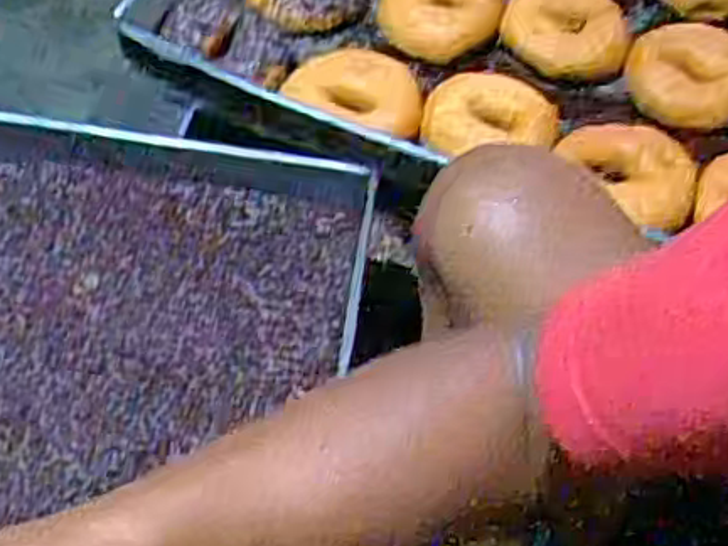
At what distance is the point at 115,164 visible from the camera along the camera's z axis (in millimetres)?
672

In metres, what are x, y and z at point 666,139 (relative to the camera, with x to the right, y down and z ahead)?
(0.221, -0.098, 0.752)

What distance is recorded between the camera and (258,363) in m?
0.59

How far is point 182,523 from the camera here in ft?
1.22

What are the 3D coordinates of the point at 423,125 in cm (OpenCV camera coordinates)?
(4.4, -10.9, 75.9)

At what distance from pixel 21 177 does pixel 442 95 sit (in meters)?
0.31

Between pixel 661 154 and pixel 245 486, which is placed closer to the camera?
pixel 245 486

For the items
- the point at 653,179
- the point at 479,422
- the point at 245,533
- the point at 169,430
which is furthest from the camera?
the point at 653,179

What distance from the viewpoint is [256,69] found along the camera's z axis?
2.652 feet

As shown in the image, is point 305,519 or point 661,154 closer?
point 305,519

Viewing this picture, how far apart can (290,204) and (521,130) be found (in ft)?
0.66

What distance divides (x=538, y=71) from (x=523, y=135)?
0.07 meters

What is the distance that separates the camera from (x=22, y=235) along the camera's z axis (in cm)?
64.8

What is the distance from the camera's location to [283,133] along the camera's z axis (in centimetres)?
79.5

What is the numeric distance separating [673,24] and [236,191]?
395 millimetres

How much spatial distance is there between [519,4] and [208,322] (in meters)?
0.39

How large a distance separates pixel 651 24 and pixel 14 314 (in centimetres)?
53.4

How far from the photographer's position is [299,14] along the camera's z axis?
83.5 cm

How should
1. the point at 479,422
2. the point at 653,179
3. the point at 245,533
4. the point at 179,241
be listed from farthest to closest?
the point at 653,179 → the point at 179,241 → the point at 479,422 → the point at 245,533

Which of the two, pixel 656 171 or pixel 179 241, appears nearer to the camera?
pixel 179 241

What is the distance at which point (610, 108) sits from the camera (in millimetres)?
799

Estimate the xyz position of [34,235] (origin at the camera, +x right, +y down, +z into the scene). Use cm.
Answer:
(-20.7, -2.4, 64.8)

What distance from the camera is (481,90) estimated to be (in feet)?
2.52
